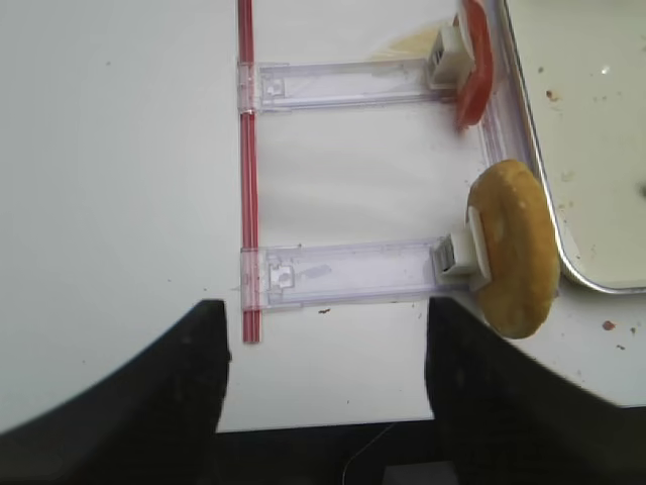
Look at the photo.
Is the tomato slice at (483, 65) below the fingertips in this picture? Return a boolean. False
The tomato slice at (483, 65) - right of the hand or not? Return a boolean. True
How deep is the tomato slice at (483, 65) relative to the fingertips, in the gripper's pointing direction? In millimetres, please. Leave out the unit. 206
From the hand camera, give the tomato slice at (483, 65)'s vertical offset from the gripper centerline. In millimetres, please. up 47
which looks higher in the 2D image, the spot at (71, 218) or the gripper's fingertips The spot at (71, 218)
